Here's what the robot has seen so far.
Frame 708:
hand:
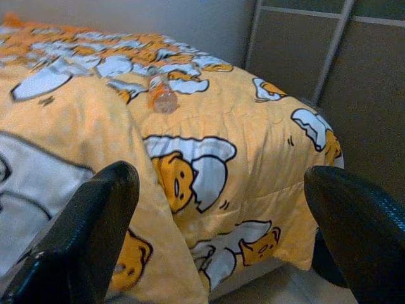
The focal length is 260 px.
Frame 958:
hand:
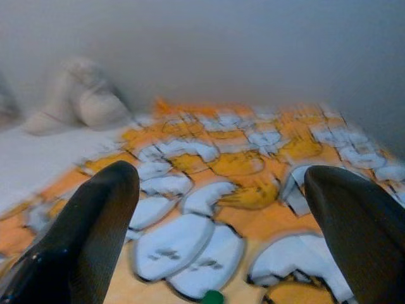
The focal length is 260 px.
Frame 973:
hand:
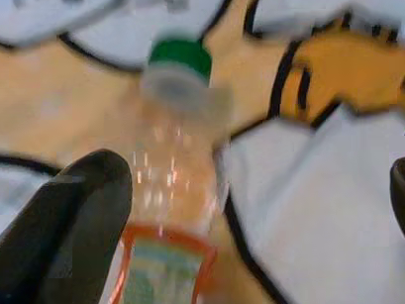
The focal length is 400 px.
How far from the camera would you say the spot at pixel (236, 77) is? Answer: The depth is 20.6 centimeters.
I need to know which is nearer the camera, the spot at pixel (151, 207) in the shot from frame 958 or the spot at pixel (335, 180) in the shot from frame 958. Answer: The spot at pixel (335, 180) in the shot from frame 958 is nearer.
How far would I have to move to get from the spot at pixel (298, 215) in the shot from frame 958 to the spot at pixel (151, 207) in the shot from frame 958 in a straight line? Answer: Approximately 25.9 centimeters.
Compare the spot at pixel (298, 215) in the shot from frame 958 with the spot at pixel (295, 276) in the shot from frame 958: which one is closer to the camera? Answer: The spot at pixel (295, 276) in the shot from frame 958 is nearer the lens.
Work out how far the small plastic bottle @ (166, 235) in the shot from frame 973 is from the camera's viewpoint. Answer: I'd say 14.8 centimeters.
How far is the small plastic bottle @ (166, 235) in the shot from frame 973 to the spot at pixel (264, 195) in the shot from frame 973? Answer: Estimated: 4.6 centimeters.
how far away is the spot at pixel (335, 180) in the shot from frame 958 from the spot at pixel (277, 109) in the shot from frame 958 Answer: Estimated: 93.9 centimeters.
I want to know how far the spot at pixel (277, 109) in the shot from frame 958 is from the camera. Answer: Depth: 97.8 centimeters.
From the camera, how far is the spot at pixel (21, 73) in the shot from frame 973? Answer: Depth: 20.6 centimeters.
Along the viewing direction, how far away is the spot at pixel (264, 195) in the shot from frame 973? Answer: 16.9 centimeters from the camera.
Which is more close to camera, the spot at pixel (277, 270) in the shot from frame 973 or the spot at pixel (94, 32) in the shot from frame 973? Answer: That's the spot at pixel (277, 270) in the shot from frame 973.
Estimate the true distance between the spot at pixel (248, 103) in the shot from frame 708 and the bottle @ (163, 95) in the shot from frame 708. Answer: It comes to 21.3 centimeters.
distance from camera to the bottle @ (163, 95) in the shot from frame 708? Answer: Close to 55.1 centimeters.
